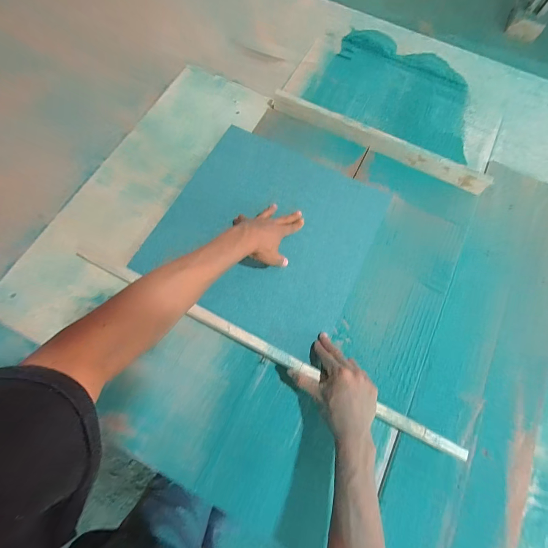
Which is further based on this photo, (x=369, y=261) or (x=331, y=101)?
(x=331, y=101)

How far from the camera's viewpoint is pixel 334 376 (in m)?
0.439

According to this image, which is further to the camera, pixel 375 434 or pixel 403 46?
pixel 403 46

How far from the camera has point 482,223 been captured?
62.7 centimetres

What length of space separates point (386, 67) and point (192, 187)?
0.607 meters

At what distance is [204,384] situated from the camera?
0.520 meters

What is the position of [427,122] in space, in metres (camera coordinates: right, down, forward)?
(0.374, -0.367, 0.711)

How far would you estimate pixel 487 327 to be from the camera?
0.558 meters

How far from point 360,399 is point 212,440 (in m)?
0.254

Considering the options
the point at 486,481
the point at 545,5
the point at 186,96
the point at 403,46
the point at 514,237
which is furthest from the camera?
the point at 545,5

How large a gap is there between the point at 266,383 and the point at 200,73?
74.2 centimetres

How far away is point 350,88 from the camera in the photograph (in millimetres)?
734

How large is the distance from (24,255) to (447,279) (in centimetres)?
83.2

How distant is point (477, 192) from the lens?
63.2cm

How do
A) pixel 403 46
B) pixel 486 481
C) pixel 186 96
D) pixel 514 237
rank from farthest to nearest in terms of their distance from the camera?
pixel 403 46, pixel 186 96, pixel 514 237, pixel 486 481

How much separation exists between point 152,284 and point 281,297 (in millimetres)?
271

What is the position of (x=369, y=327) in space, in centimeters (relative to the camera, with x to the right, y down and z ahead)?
(17.9, 10.0, 55.0)

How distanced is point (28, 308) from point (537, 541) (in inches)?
37.01

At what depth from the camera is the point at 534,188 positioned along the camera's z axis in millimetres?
663

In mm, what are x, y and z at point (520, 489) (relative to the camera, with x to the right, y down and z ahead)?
(399, 349, 474)

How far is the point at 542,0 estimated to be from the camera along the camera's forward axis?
1.809m

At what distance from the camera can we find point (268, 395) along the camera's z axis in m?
0.515
